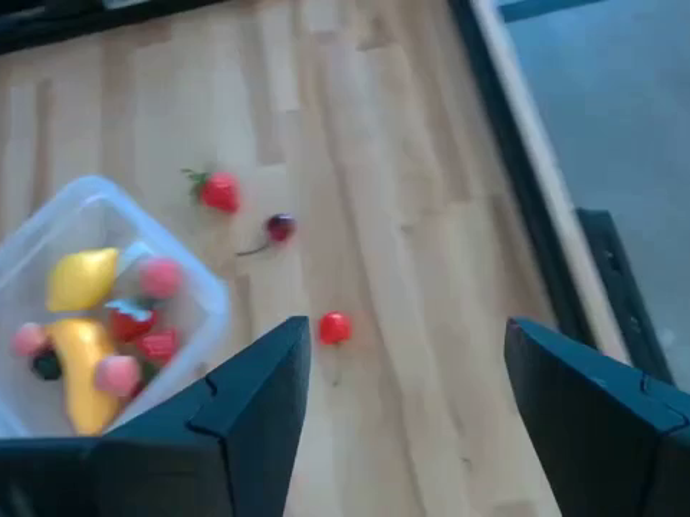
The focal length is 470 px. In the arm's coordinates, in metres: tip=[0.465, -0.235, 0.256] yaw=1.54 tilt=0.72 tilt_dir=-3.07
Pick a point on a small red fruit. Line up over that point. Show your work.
Small red fruit: at (335, 328)
Spot straight below the gripper: (422, 403)
Gap right in the picture: about -0.064 m
Gap up in the picture: about 0.053 m
Picture right, in the arm's axes = (cos(yaw), sin(yaw)) = (cos(1.54), sin(1.54)) = (0.031, 1.000)
Picture up, in the arm's axes = (-sin(yaw), cos(yaw)) = (-1.000, 0.031)
Move = gap right * picture right + gap up * picture up = -0.064 * (0.031, 1.000) + 0.053 * (-1.000, 0.031) = (-0.055, -0.062) m
New position = tip + move = (0.465, -0.235) + (-0.055, -0.062) = (0.410, -0.297) m
Length of the move = sqrt((-0.055)^2 + (-0.062)^2) = 0.083 m
Lined up already (within 0.02 m)? 0.083 >= 0.02, so no
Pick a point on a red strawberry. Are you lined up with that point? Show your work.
Red strawberry: at (134, 318)
Spot straight below the gripper: (422, 403)
Gap right in the picture: about -0.213 m
Gap up in the picture: about 0.057 m
Picture right, in the arm's axes = (cos(yaw), sin(yaw)) = (cos(1.54), sin(1.54)) = (0.031, 1.000)
Picture up, in the arm's axes = (-sin(yaw), cos(yaw)) = (-1.000, 0.031)
Move = gap right * picture right + gap up * picture up = -0.213 * (0.031, 1.000) + 0.057 * (-1.000, 0.031) = (-0.064, -0.211) m
New position = tip + move = (0.465, -0.235) + (-0.064, -0.211) = (0.401, -0.446) m
Length of the move = sqrt((-0.064)^2 + (-0.211)^2) = 0.220 m
Lined up (within 0.02 m)? 0.220 >= 0.02, so no
